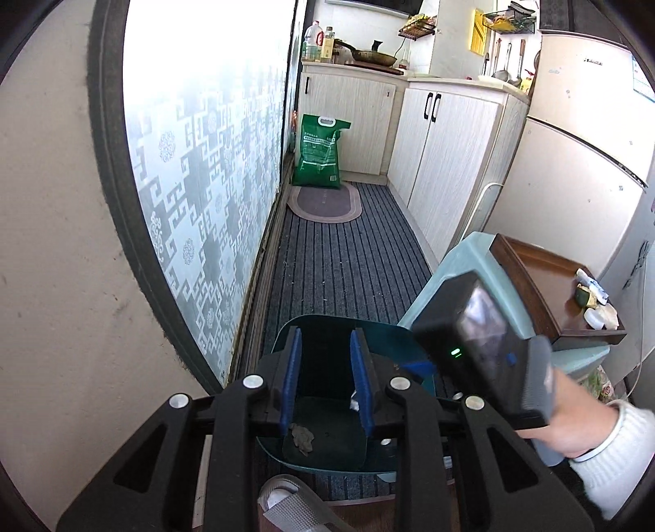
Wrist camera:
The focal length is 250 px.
Given the spot at pixel (x=455, y=73) and the spot at pixel (x=265, y=256), return the one farther from the camera. Answer: The spot at pixel (x=455, y=73) sits farther back.
Estimate how far from the lens the spot at pixel (x=243, y=385) is. Answer in inches. Answer: About 2.9 inches from the camera.
For this image, determine the depth of the spot at pixel (x=409, y=406). Answer in inches. Answer: It's about 2.5 inches away.
